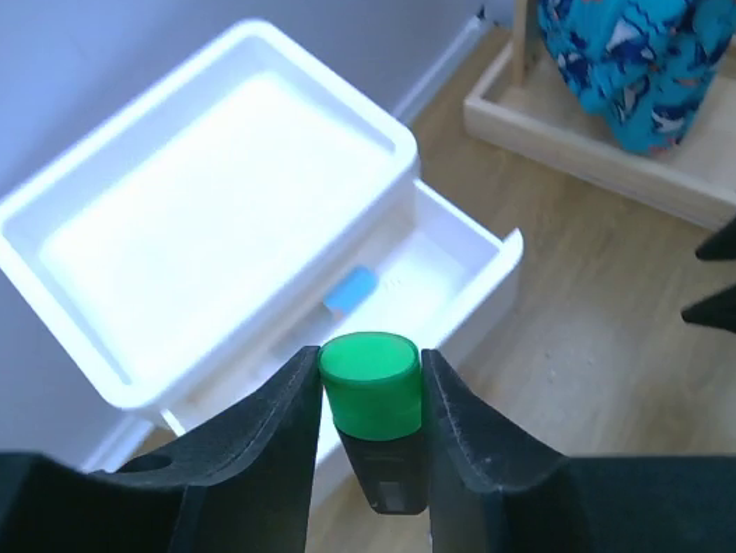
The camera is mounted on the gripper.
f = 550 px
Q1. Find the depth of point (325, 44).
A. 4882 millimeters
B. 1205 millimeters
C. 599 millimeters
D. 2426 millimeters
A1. C

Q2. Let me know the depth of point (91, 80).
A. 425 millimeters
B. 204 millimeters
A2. A

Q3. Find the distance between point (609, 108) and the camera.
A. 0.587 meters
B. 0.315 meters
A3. A

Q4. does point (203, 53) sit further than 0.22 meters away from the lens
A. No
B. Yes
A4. B

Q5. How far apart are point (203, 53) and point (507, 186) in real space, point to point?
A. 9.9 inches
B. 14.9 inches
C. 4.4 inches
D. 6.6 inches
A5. B

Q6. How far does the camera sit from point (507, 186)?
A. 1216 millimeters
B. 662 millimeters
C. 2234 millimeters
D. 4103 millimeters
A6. B

